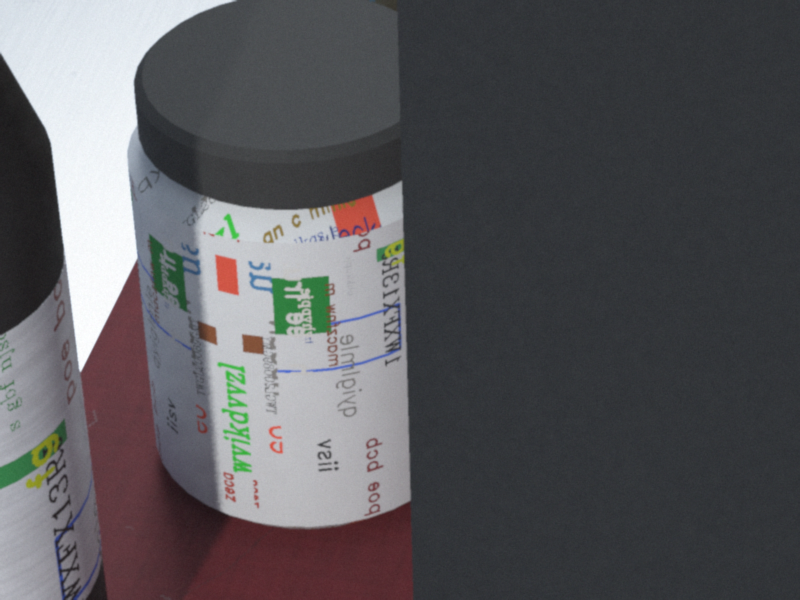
Figure out whether the surface at x=654, y=82 or the surface at x=354, y=329 is nearer the camera. Format: JSON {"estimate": "surface at x=654, y=82"}
how far between the jar at pixel x=275, y=258 and the surface at x=302, y=439
Report lengths in millimeters. Format: JSON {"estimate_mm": 49}
Give the depth of the surface at x=12, y=417 relative to the camera. Report lengths in millimeters. Format: JSON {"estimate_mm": 478}
Find the depth of the jar at pixel x=275, y=258. Report lengths in millimeters. Format: JSON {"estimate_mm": 542}
Please report the distance between the lens and the surface at x=398, y=280. Report lengths in millimeters. Format: JSON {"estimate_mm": 554}
i need the depth for the surface at x=302, y=439
Report lengths in millimeters. Format: JSON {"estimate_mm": 571}
How far back from the lens is the surface at x=469, y=76 (millimeters)? Format: JSON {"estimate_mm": 340}
What distance is the surface at x=70, y=278 from the camera at (millimeters)? Format: JSON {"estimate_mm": 677}
